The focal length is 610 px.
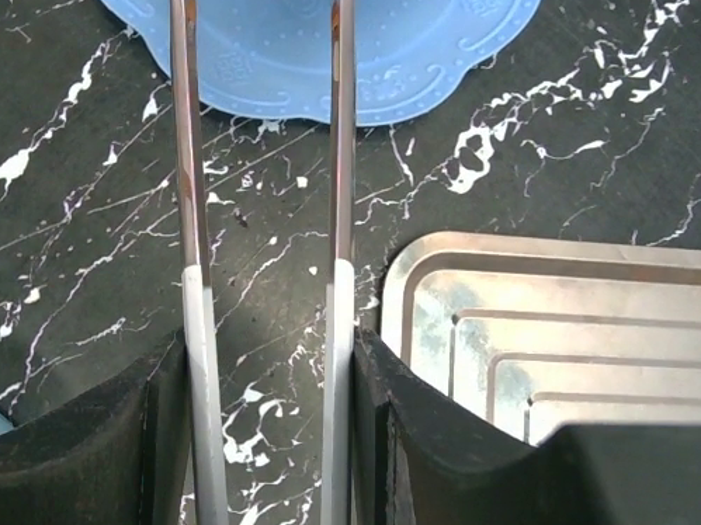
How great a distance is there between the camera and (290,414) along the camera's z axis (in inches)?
12.60

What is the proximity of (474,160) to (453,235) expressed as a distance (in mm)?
49

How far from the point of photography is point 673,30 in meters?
0.384

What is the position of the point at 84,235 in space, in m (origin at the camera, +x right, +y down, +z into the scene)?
(-0.139, -0.014, 0.309)

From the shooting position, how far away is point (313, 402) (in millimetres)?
323

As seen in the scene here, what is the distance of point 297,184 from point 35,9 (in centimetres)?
17.0

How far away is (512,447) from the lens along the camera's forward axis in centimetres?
7.5

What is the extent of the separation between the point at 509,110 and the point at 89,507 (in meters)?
0.339

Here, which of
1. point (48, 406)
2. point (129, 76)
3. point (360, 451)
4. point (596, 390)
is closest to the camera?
point (360, 451)

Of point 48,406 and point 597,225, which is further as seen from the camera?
point 597,225

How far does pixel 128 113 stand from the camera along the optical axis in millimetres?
319

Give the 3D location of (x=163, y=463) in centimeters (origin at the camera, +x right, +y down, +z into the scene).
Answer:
(-3.1, 3.3, 9.8)

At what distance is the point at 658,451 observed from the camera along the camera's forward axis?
0.035 meters

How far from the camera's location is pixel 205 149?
324 mm

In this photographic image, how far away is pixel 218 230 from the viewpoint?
322mm

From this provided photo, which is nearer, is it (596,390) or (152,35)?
(152,35)

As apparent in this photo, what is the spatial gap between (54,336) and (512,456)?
0.287 m

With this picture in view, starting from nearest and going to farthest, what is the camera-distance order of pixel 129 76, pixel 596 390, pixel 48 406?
1. pixel 48 406
2. pixel 129 76
3. pixel 596 390

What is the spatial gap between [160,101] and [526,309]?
231 mm

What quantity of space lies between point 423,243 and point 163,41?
17.4cm

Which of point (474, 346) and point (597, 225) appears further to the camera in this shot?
point (597, 225)

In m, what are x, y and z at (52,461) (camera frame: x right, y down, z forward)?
(-0.033, 0.022, 0.065)

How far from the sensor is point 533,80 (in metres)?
0.364
